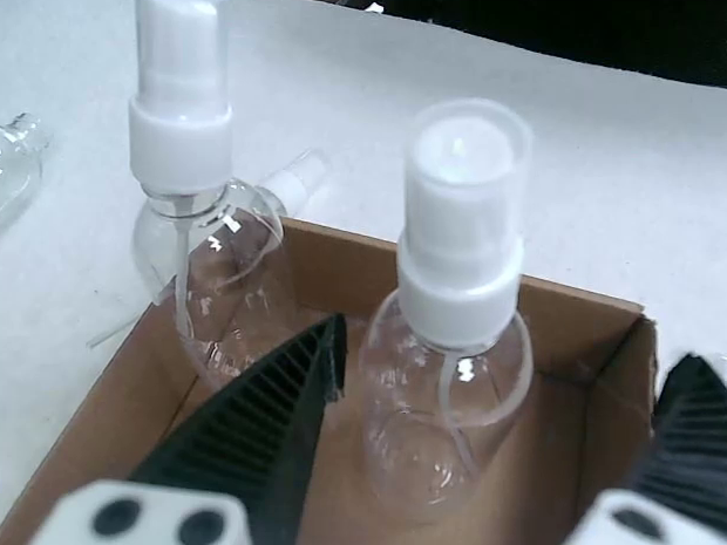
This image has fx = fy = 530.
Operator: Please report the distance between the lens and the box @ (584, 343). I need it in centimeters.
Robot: Close to 19.5 centimeters.
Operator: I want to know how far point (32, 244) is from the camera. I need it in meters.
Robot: The camera is 0.269 meters from point (32, 244).
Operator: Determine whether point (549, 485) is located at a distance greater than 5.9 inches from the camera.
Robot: yes
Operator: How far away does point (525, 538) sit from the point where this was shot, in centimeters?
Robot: It's 18.0 centimeters away.
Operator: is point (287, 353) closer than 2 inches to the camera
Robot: no
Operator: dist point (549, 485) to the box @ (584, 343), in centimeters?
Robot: They're about 5.3 centimeters apart.
